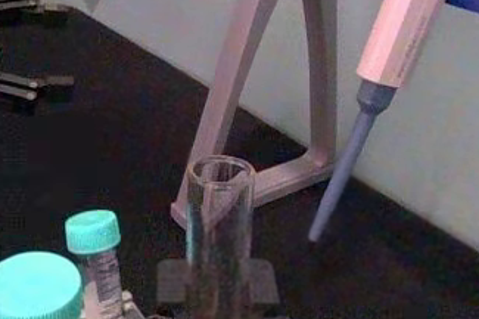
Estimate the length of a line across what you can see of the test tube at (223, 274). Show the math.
Actual span ≈ 1.5 cm
Edge pixels: (188, 274), (249, 275)
Span in the image = √((249 - 188)² + (275 - 274)²) = 61 px
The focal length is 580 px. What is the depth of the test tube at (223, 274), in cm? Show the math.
Distance = focal length × actual span / span in the image = 580 × 1.5 / 61 = 14.3 cm
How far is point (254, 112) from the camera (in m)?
0.624
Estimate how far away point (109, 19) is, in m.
0.850
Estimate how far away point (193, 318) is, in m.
0.141
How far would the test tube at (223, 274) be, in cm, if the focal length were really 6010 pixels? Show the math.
Distance = focal length × actual span / span in the image = 6010 × 1.5 / 61 = 147.8 cm
